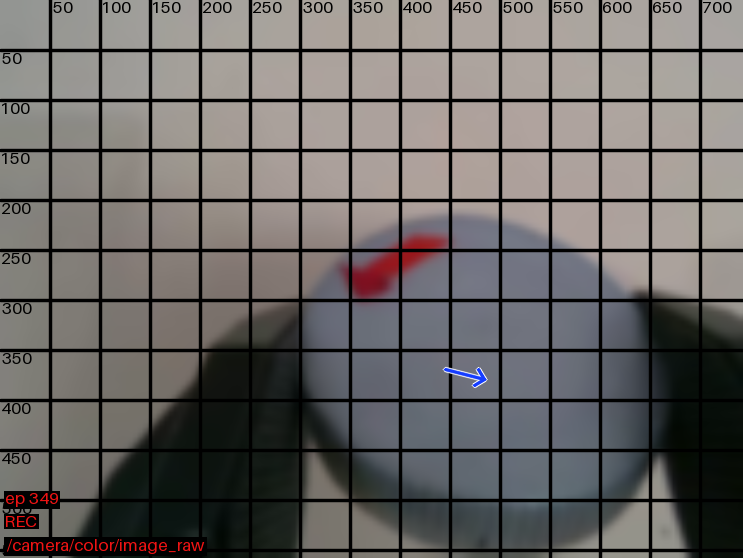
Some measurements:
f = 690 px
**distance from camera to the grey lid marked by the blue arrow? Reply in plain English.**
Looks like 3.2 inches.

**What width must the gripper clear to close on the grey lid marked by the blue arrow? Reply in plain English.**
1.8 inches or so.

